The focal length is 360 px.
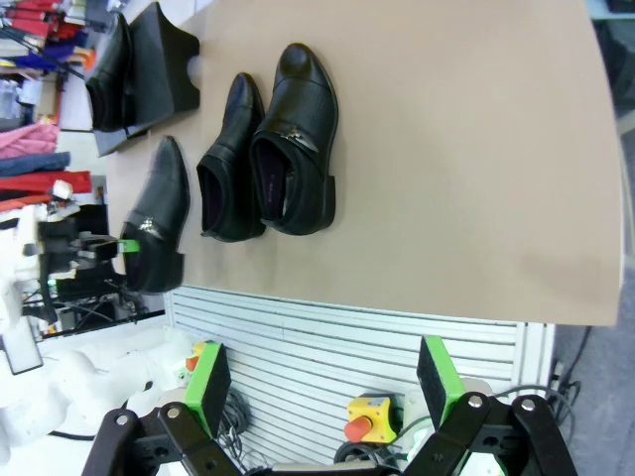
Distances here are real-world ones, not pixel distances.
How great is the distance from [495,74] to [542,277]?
0.23m

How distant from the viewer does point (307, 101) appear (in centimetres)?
43.5

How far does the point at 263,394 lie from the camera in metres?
0.83

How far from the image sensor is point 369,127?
439 millimetres

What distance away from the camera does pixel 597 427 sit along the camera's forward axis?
901 mm

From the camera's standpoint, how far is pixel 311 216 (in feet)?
1.44

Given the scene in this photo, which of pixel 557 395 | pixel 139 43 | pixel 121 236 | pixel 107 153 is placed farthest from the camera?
pixel 107 153

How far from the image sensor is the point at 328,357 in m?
0.69

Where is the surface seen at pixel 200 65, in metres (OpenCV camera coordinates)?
(-0.232, -0.358, 0.635)

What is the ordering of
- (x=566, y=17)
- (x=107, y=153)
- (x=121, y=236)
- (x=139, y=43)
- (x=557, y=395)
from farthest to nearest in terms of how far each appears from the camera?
(x=107, y=153)
(x=139, y=43)
(x=121, y=236)
(x=557, y=395)
(x=566, y=17)

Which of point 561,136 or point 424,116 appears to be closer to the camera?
point 561,136

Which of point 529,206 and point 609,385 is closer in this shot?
point 529,206

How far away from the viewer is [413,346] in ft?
1.89

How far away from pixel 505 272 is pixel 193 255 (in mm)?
573

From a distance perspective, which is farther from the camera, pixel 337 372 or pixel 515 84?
pixel 337 372

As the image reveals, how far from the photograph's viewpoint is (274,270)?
56.6 centimetres

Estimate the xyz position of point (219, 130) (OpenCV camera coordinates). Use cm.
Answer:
(-17.6, -20.7, 61.6)

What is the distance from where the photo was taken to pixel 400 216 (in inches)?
16.85

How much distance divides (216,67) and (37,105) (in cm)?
618.9

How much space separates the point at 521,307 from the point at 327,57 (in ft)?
1.35

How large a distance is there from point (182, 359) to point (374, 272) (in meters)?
0.71

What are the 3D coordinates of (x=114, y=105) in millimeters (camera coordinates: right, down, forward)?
(-432, -297, 646)

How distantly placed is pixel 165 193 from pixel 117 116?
0.959ft
